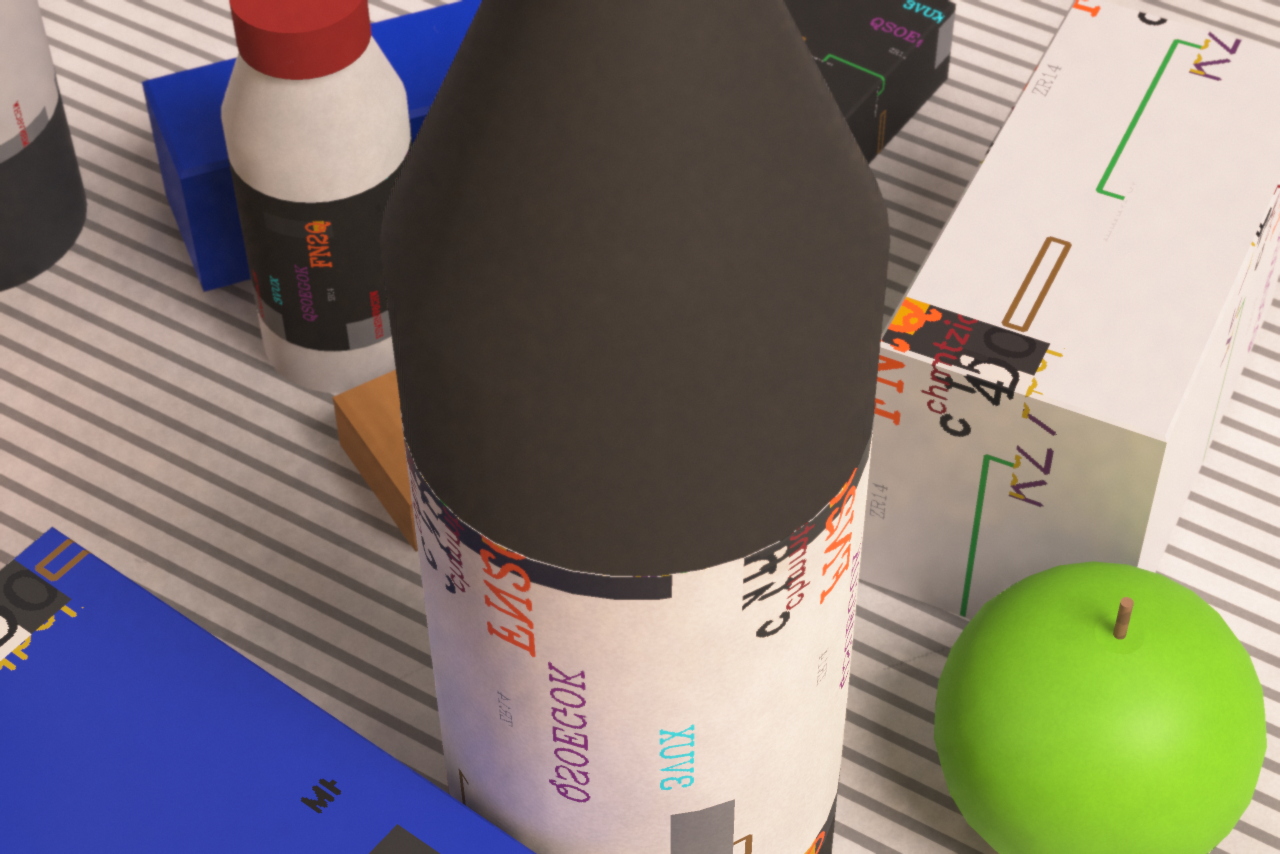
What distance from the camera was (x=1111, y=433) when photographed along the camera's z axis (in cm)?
47.3

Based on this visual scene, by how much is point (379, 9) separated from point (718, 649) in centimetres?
35.9

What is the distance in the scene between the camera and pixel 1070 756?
450 mm

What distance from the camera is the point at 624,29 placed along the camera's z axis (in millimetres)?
305

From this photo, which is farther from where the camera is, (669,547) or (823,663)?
(823,663)

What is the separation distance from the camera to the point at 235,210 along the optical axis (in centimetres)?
59.1

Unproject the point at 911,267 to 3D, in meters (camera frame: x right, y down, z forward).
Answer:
(0.070, -0.041, 0.612)

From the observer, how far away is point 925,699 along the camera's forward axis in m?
0.52

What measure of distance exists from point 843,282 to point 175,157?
0.29 meters

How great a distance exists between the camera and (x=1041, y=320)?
0.49 meters

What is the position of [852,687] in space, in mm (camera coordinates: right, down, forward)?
(47, 58, 524)

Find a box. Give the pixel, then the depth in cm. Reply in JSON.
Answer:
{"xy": [1079, 314], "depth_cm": 49.0}

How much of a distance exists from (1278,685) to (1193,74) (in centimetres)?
13.9

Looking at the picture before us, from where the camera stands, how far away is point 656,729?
38.5 cm

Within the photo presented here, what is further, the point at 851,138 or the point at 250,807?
the point at 250,807

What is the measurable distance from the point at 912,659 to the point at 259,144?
0.19 meters

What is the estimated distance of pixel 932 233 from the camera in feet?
2.03

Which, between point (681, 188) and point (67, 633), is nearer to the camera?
point (681, 188)
